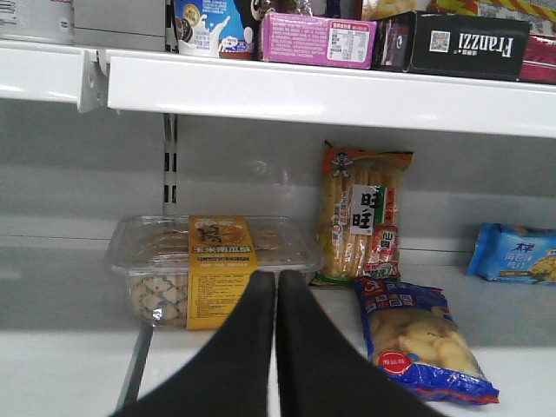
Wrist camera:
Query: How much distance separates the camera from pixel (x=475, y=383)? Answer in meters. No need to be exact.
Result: around 0.40 meters
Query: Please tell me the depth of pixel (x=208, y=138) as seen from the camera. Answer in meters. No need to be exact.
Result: around 0.62 meters
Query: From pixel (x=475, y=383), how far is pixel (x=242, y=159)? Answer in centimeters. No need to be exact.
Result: around 40 centimeters
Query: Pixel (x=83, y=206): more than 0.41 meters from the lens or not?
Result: yes
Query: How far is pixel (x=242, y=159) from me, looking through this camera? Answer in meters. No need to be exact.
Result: around 0.64 meters
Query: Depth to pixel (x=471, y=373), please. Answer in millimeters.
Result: around 409 millimeters
